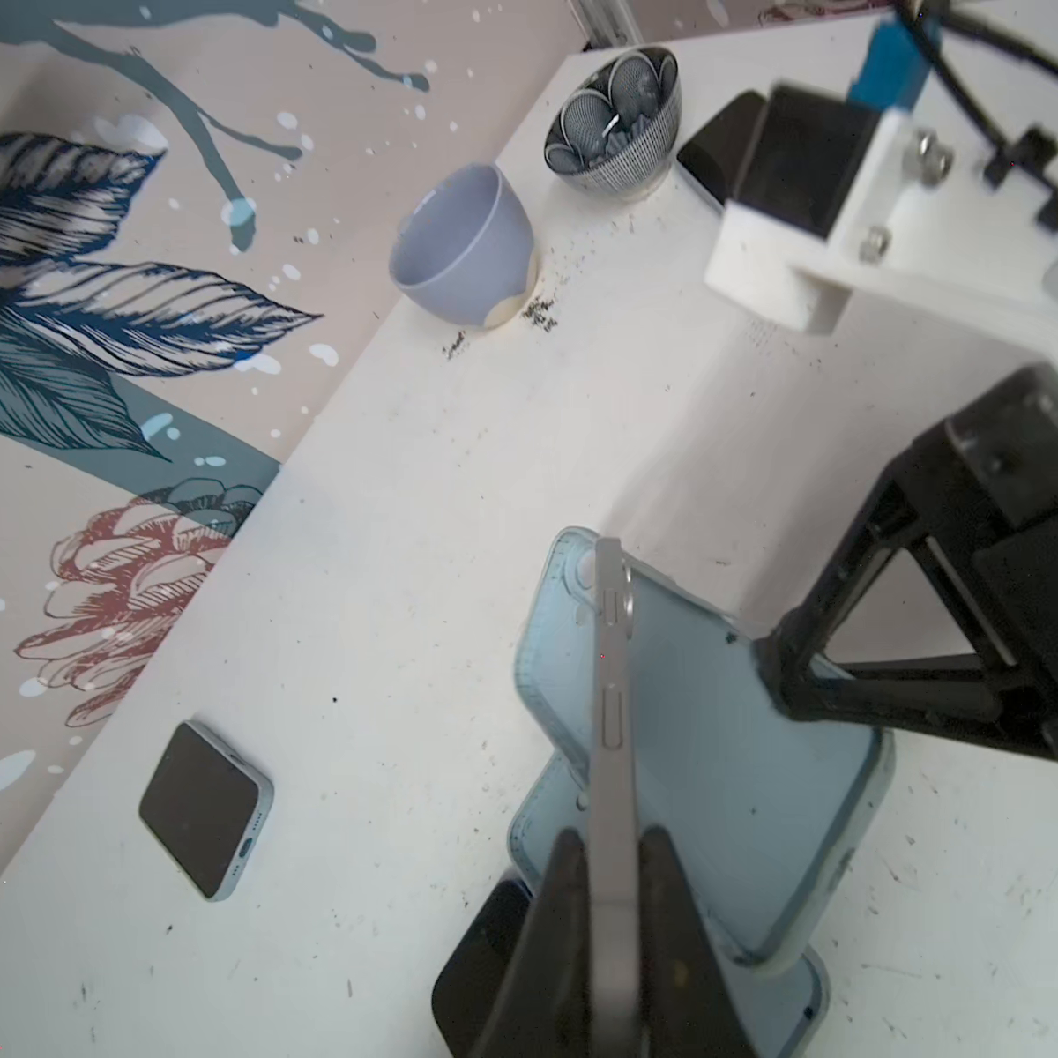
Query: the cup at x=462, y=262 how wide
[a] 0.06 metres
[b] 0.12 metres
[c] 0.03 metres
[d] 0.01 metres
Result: [b] 0.12 metres
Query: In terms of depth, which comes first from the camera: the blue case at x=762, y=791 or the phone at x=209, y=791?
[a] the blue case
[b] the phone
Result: [a] the blue case
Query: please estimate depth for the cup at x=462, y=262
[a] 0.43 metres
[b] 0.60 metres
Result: [a] 0.43 metres
